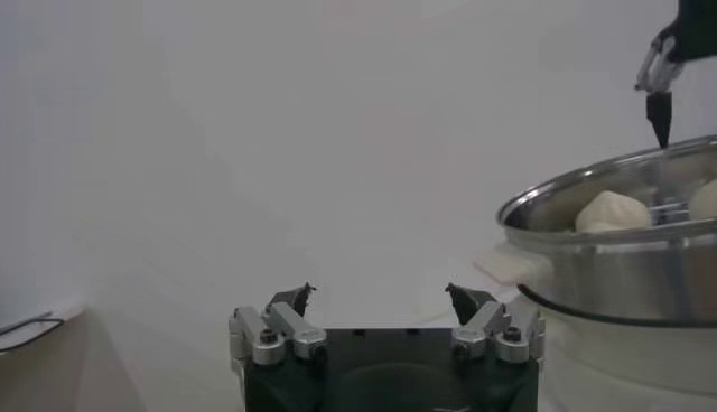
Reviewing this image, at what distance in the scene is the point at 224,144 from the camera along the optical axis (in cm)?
63.6

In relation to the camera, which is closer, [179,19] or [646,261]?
[646,261]

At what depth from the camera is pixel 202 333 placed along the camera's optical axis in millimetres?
682

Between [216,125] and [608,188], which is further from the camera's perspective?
[216,125]

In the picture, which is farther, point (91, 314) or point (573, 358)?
point (91, 314)

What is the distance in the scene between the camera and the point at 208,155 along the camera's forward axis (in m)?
0.635

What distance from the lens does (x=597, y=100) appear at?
69.5 centimetres

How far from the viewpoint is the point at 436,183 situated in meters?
0.688

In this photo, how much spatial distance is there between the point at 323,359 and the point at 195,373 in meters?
0.664

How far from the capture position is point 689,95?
709 mm

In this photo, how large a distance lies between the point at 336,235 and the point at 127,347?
436mm

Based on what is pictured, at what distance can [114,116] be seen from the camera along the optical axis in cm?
60.9

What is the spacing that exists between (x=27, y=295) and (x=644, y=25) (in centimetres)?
121.6

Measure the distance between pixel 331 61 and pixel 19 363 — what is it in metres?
0.765

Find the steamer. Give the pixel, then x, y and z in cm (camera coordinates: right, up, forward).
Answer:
[627, 269], at (18.6, -4.3, 25.3)

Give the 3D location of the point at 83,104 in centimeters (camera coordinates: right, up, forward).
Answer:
(-45.6, 17.0, 60.1)

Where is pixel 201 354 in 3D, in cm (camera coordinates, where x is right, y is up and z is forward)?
(-29.9, -27.5, 68.8)

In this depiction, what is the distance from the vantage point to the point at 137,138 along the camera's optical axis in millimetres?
618
